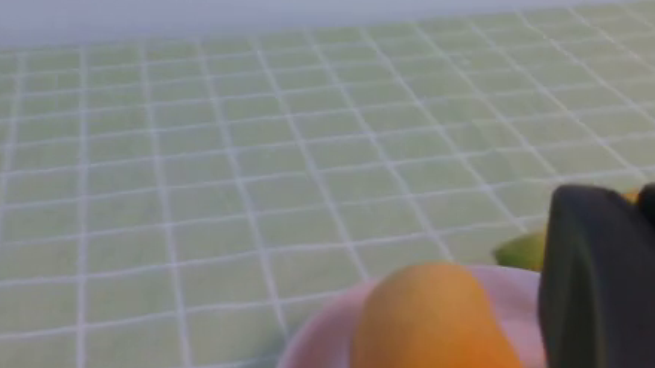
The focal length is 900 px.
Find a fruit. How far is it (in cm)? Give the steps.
Pixel: (432, 347)
Edge pixels: (353, 335), (505, 335)
Apparent size = 505 - 353 = 152 px
True size ≈ 5.7 cm
Distance from the camera = focal length × true size / apparent size = 900 × 5.7 / 152 = 33.8 cm
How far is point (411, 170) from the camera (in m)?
0.552
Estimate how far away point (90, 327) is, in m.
0.436
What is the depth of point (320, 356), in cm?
39.6
